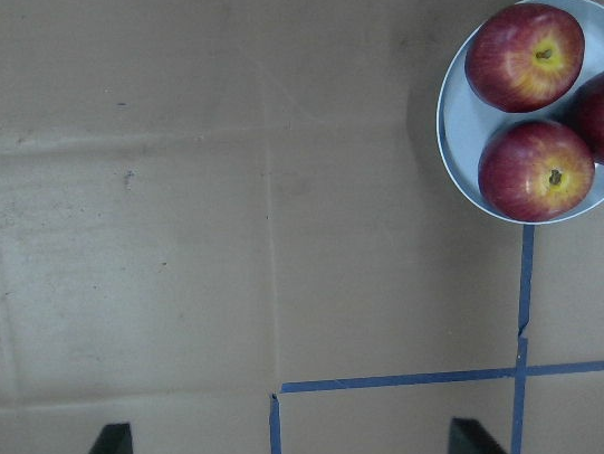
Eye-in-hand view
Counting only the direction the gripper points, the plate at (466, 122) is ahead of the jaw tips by 29 cm.
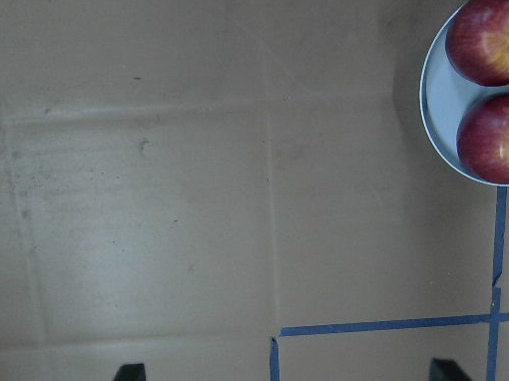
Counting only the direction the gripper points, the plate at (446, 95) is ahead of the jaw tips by 29 cm.
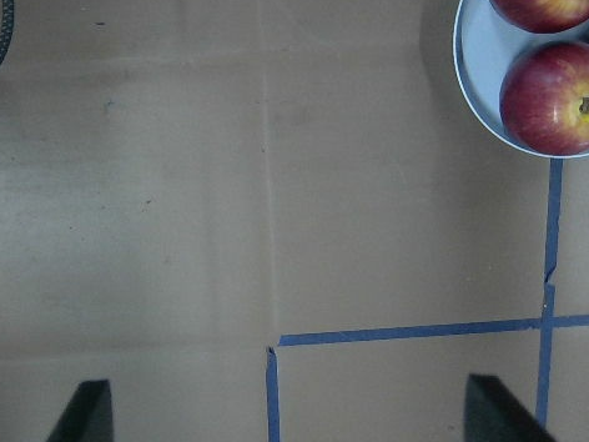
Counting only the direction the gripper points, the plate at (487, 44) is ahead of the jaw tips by 29 cm.
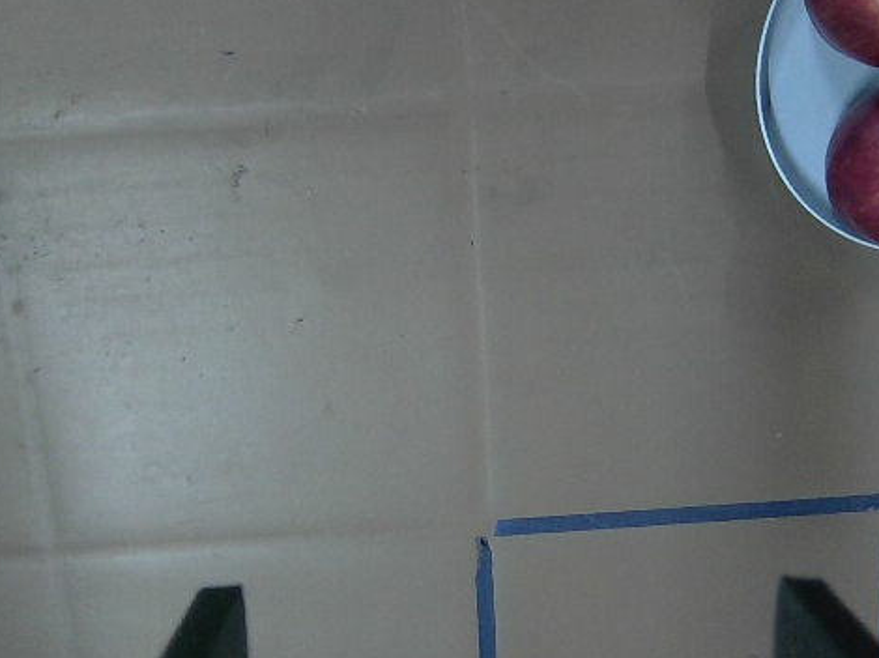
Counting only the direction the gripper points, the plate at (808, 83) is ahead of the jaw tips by 29 cm.
